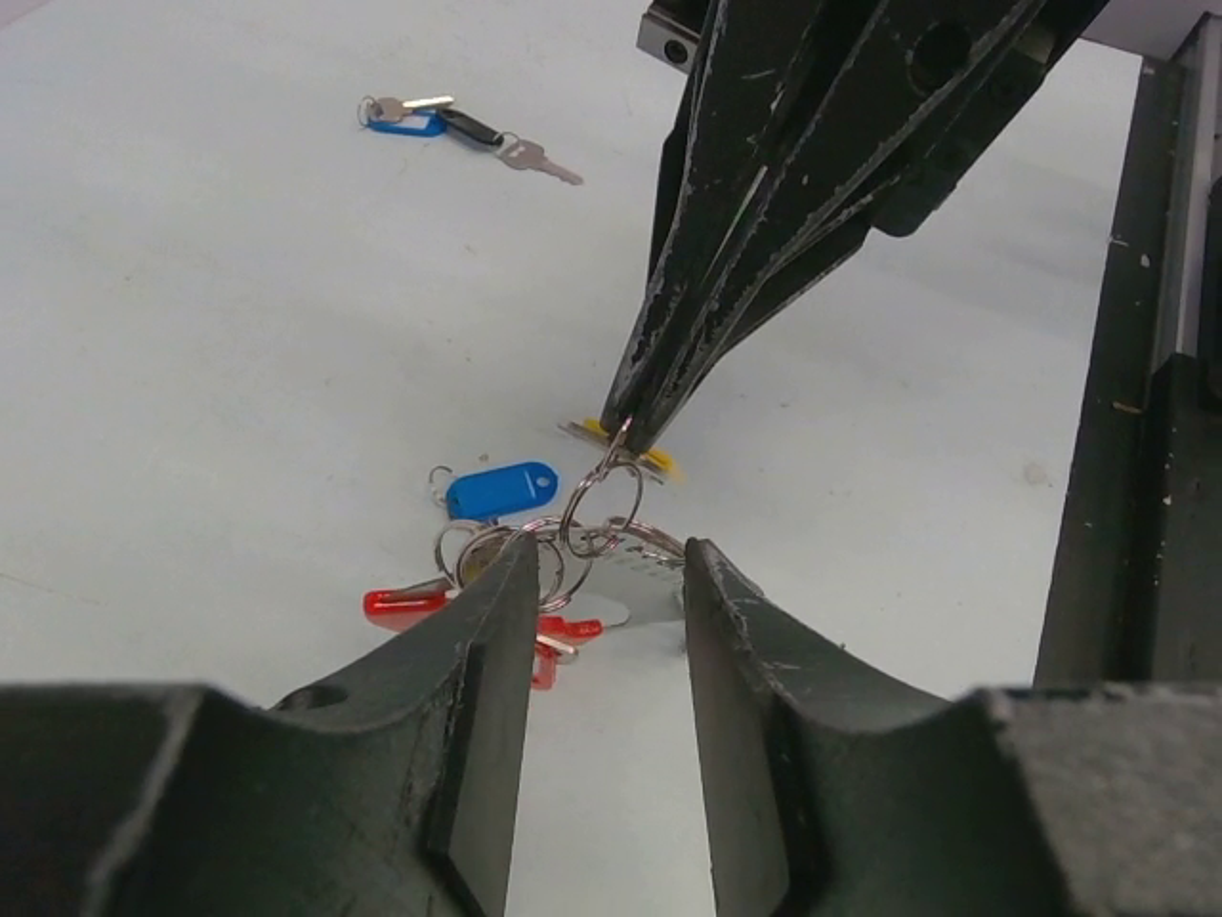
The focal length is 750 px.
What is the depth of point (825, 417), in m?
0.36
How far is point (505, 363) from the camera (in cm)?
36.5
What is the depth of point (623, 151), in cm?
45.4
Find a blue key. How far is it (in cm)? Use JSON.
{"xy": [516, 488], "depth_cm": 32.3}
